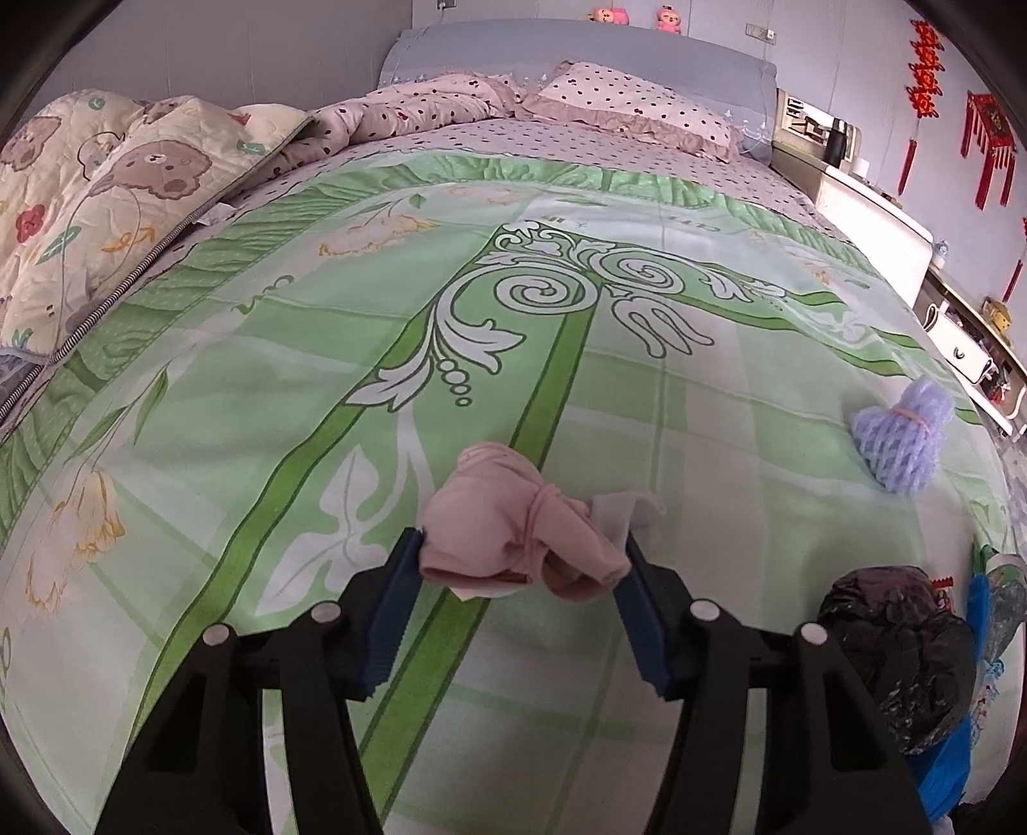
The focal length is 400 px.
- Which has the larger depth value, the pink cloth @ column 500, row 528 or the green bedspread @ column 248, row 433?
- the green bedspread
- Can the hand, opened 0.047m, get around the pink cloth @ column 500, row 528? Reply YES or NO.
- YES
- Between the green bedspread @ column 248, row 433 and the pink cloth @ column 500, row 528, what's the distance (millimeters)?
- approximately 140mm
